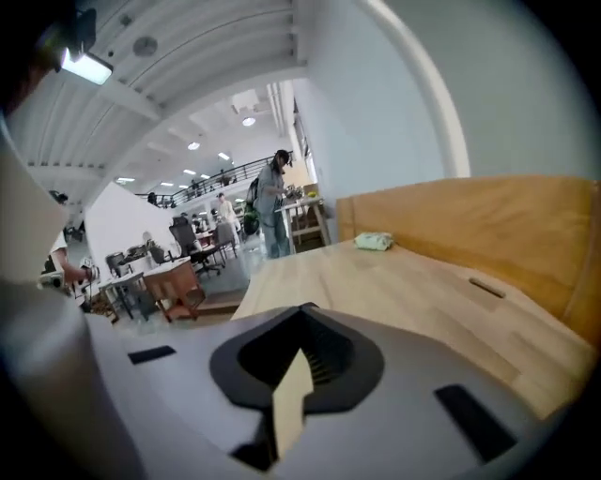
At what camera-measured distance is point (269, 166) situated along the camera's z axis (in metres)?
1.63

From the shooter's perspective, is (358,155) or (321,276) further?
(358,155)

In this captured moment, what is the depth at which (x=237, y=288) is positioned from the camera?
170.0 cm

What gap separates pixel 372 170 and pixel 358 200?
0.810 ft

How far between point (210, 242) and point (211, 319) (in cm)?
161.9

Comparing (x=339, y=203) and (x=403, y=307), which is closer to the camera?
(x=403, y=307)

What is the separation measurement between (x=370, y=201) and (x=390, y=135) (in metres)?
0.40

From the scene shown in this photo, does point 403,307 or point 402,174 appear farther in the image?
point 402,174

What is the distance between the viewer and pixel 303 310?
0.318ft

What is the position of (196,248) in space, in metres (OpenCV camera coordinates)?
(-1.746, 0.208, 2.102)

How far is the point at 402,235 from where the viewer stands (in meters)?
0.57

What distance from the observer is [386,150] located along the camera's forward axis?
597 millimetres

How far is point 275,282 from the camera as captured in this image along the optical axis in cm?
56.3

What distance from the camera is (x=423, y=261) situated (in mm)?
406

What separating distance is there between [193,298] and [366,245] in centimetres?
210.7

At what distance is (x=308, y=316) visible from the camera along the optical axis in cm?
9.3

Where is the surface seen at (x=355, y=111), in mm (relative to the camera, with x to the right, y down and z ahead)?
(364, -821, 709)

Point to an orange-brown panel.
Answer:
(487, 224)

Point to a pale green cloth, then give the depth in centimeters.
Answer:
(373, 240), 60.5 centimeters
